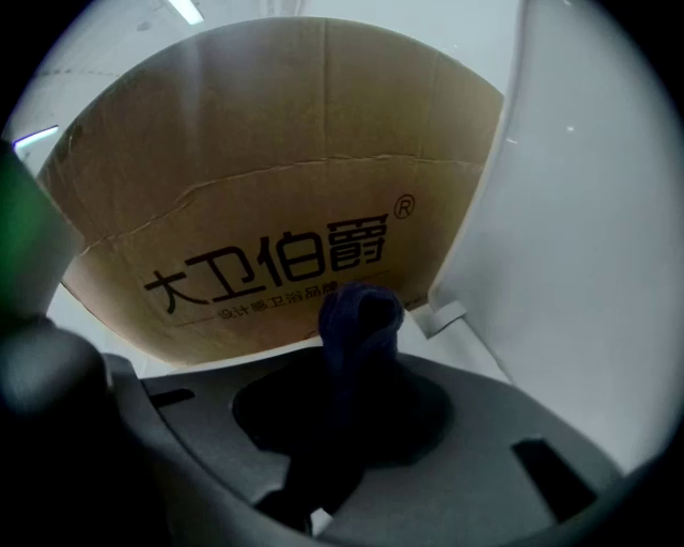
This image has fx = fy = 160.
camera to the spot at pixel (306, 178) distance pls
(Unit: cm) Approximately 14.1 centimeters
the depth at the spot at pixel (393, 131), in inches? Approximately 5.1 inches
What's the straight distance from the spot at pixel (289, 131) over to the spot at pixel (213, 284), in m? Approximately 0.196 meters
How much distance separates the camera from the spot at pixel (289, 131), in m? Approximately 0.108 meters
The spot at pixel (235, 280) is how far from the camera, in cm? Approximately 18.4 centimeters
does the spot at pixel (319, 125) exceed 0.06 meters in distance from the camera Yes
